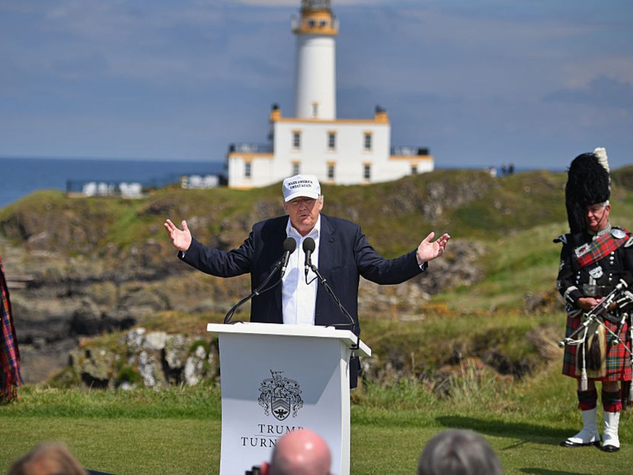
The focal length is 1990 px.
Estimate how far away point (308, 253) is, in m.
12.414
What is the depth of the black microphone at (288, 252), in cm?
1229.3
